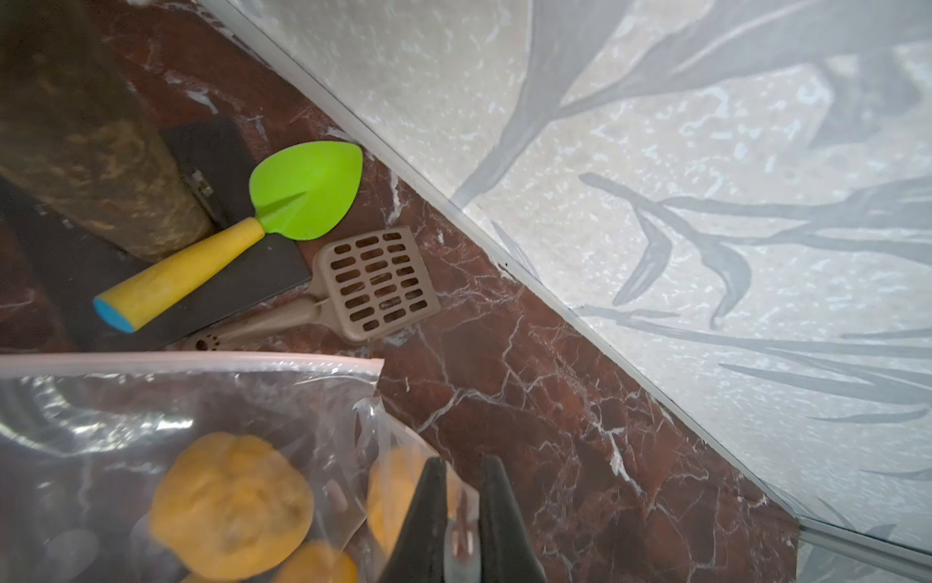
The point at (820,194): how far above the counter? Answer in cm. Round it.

It's 23 centimetres up.

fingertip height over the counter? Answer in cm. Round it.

The tips are 21 centimetres up.

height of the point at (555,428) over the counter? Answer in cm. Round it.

Its height is 0 centimetres.

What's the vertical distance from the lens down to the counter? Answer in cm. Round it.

It's 30 centimetres up.

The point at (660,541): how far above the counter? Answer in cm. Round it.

It's 0 centimetres up.

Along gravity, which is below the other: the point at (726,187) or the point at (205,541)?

The point at (205,541) is lower.

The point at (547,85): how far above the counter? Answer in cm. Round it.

Its height is 15 centimetres.

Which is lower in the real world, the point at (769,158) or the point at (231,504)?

The point at (231,504) is lower.

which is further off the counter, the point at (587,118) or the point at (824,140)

The point at (824,140) is higher.

